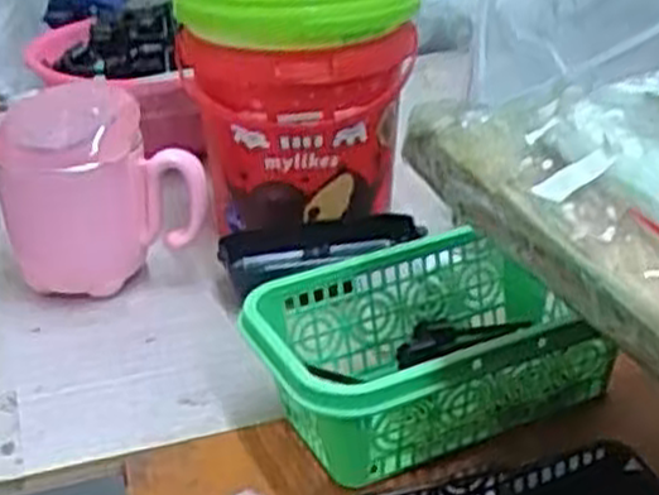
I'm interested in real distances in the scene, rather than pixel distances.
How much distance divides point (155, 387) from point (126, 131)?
0.426 feet

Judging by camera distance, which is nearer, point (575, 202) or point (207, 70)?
point (575, 202)

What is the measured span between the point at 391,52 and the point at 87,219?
0.606 feet

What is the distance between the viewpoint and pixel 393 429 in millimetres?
378

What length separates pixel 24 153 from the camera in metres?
0.488

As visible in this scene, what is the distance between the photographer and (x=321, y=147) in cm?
52.8

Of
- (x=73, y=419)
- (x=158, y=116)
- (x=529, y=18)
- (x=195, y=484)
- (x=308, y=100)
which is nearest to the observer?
(x=195, y=484)

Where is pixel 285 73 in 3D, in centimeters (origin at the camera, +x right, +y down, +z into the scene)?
(-2.2, -8.9, 49.9)

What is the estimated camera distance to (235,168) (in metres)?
0.543

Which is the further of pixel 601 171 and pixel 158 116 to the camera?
pixel 158 116

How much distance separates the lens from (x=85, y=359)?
483mm

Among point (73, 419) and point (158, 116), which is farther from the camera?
point (158, 116)

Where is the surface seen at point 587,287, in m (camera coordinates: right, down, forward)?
(0.070, 0.011, 0.268)

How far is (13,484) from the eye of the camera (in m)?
0.413

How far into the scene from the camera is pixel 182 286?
1.789 ft

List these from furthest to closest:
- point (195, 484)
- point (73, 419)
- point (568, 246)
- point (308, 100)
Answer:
point (308, 100) > point (73, 419) > point (195, 484) > point (568, 246)

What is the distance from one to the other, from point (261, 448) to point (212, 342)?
3.36 inches

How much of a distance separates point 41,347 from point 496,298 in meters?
0.228

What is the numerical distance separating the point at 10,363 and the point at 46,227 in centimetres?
8.0

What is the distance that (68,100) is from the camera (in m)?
0.517

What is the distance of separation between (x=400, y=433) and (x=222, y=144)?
0.739 feet

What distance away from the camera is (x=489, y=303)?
474 mm

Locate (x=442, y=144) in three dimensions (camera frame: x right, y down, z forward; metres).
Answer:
(0.041, -0.038, 0.359)
